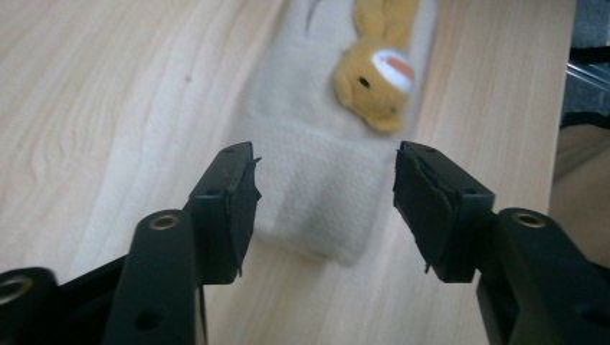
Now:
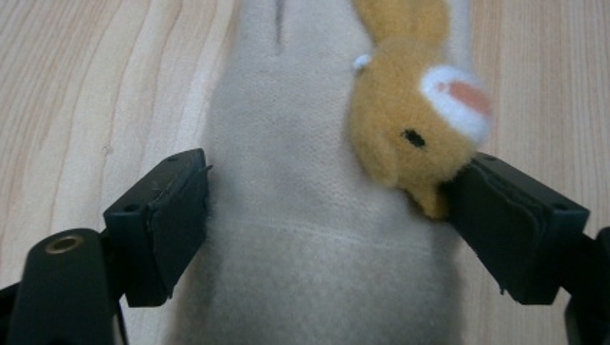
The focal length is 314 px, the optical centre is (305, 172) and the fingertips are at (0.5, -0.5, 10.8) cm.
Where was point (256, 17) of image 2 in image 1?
[296, 15]
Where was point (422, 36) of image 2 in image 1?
[389, 39]
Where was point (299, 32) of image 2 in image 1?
[319, 27]
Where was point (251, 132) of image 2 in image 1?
[281, 74]
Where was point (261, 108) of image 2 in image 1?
[290, 63]
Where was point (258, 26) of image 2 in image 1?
[296, 20]
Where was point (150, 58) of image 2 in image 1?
[224, 26]
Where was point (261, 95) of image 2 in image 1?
[291, 56]
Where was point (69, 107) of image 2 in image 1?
[167, 47]
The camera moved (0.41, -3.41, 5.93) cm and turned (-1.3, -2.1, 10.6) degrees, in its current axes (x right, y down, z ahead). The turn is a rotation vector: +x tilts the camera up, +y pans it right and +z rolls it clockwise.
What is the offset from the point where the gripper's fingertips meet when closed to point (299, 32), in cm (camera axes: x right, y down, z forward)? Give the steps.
Same point in image 1: (319, 27)
Lens distortion: small, but there's too little parallax to triangulate reliably
Depth by eye ≈ 11.0 cm
Right of the camera = (x − centre x) × depth / focal length = (299 − 305) × 11.0 / 314 = -0.2 cm
Down from the camera = (y − centre y) × depth / focal length = (32 − 172) × 11.0 / 314 = -4.9 cm
From the fingertips = (right, down, depth) − fingertips = (-0.2, -4.9, 11.0) − (0.5, -0.5, 10.8) = (-0.7, -4.4, 0.2) cm
Between the fingers? no
